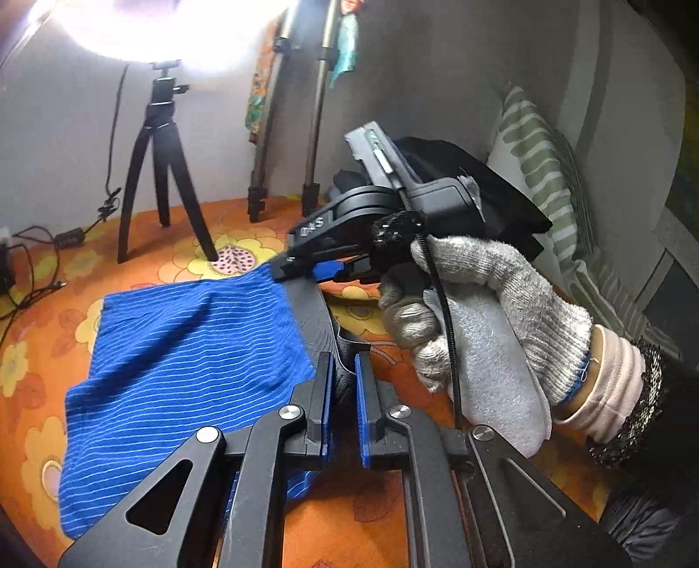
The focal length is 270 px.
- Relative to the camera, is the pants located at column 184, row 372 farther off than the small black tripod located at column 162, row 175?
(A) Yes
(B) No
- (B)
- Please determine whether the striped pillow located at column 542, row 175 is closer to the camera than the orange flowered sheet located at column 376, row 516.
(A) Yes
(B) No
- (B)
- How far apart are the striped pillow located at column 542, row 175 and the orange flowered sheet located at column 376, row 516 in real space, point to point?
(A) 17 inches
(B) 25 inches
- (B)
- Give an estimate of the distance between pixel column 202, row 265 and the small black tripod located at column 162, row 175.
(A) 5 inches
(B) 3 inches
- (A)
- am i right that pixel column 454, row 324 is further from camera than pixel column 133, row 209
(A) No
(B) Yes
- (A)
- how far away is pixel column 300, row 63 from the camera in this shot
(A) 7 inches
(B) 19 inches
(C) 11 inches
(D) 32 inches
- (C)
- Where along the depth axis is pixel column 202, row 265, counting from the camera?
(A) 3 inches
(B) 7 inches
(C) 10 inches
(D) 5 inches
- (C)
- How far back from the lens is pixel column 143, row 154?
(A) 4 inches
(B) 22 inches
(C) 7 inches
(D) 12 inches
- (C)
